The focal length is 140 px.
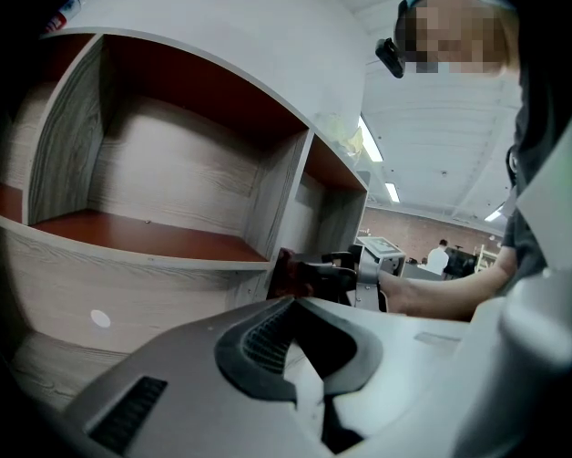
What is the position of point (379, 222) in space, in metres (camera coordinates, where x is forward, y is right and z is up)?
(4.082, 3.132, 0.234)

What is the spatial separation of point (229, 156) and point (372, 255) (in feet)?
0.980

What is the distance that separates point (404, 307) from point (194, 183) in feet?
1.214

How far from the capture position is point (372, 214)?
4.304 m

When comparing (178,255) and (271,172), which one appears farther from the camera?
(271,172)

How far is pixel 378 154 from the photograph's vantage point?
1718 millimetres

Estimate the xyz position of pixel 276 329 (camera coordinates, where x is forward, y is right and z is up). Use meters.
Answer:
(0.079, -0.007, -0.067)

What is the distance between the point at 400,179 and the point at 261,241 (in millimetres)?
3925

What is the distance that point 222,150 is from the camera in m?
0.227

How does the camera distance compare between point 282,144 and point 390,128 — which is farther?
point 390,128

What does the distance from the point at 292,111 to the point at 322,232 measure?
1.144 feet

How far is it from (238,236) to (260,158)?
0.571 ft

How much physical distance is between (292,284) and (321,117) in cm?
31.2

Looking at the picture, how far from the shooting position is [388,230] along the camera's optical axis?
3818mm

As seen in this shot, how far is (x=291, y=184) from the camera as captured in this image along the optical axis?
0.601ft

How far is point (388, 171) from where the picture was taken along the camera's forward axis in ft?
8.657

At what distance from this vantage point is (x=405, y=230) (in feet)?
11.186

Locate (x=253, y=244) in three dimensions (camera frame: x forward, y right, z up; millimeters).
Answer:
(230, -55, -27)

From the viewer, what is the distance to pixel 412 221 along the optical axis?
129.63 inches

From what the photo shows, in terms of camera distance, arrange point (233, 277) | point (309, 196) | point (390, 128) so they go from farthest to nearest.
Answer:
point (390, 128)
point (309, 196)
point (233, 277)

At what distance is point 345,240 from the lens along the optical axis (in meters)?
0.374

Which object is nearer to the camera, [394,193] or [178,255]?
[178,255]

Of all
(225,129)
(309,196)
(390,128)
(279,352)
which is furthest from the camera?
(390,128)
